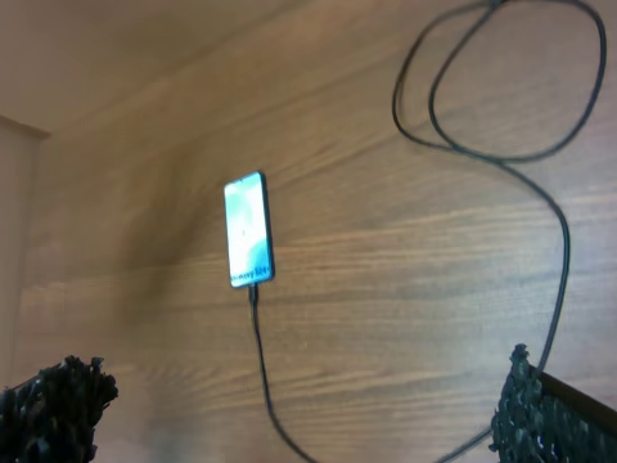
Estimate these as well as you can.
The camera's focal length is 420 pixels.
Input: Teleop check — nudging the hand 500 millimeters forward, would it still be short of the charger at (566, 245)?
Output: no
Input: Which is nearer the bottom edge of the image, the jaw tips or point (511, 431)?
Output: point (511, 431)
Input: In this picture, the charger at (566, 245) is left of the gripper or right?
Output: right
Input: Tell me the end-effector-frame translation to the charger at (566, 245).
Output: 243 millimeters right, 102 millimeters down and 275 millimeters forward
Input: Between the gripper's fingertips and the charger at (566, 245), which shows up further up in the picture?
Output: the charger at (566, 245)
